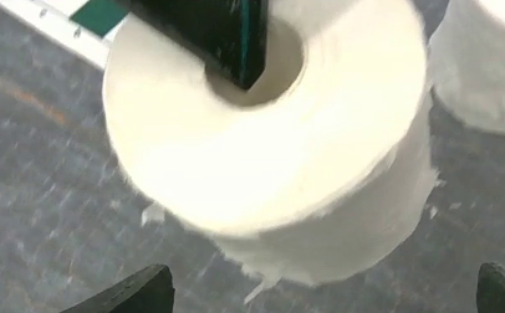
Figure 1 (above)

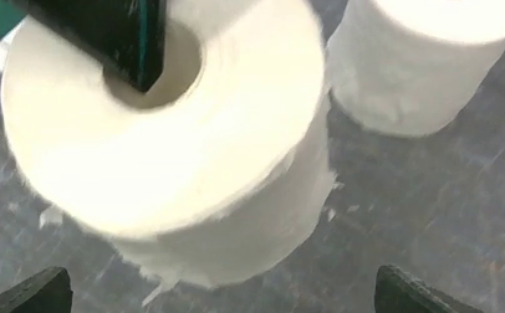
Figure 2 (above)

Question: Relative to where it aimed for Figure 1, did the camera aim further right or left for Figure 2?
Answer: right

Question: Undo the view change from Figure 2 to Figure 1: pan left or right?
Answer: right

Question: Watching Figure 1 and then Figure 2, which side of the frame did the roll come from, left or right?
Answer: right

